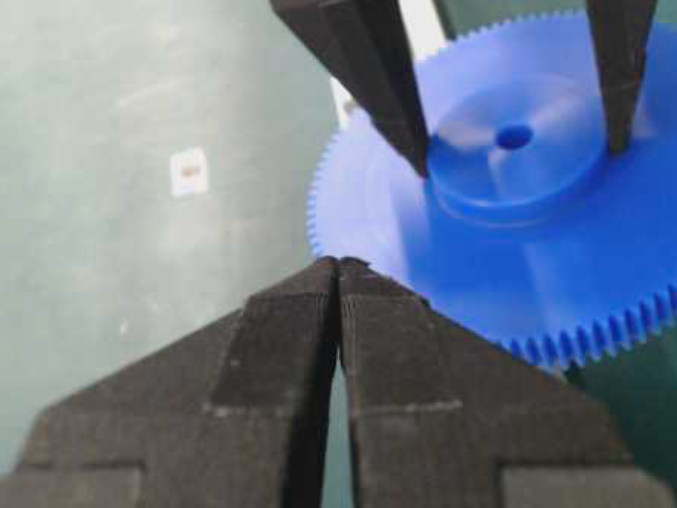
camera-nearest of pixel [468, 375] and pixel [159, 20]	pixel [468, 375]
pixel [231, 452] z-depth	8.9 cm
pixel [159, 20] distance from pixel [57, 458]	51.6 cm
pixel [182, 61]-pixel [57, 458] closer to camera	pixel [57, 458]
